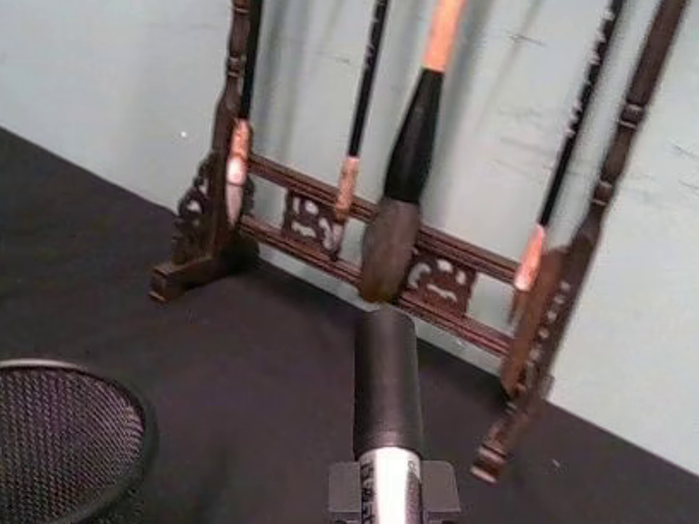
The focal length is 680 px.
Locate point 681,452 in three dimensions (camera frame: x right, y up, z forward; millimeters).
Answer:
(202, -116, 404)

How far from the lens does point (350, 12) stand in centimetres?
45.8

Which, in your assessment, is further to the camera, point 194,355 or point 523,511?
point 194,355

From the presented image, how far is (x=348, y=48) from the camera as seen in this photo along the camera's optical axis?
18.36 inches

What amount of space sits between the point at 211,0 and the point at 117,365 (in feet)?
0.964

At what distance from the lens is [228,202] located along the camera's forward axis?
461 mm

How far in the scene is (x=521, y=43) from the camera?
15.57 inches

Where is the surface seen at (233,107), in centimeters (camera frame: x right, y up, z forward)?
(-7.6, 10.3, 44.9)

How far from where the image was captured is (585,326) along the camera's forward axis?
1.377 ft

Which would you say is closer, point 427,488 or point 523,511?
point 427,488

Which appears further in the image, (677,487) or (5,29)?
(5,29)

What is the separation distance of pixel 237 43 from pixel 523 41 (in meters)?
0.179

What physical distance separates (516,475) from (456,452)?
35 millimetres

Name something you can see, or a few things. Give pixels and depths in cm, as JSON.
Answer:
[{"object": "marker", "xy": [384, 432], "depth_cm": 15.9}]

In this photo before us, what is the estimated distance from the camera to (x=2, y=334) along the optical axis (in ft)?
1.340

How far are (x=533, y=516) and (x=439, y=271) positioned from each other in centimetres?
14.6

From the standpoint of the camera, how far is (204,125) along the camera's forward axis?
56.4 centimetres

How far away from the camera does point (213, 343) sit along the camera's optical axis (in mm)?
441
